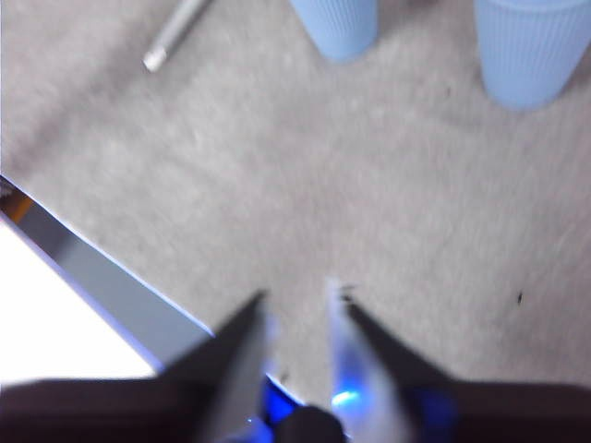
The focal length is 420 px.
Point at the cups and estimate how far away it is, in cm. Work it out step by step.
Position in the image: (336, 27)
Edge pixels: (306, 30), (377, 30)
Span in the image = 377 - 306 = 71 px
Real span: about 6.1 cm
Depth = focal length * real span / span in the image = 420 * 6.1 / 71 = 36.1 cm
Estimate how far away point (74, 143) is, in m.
0.457
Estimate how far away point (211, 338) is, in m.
0.096
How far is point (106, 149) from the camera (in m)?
0.437
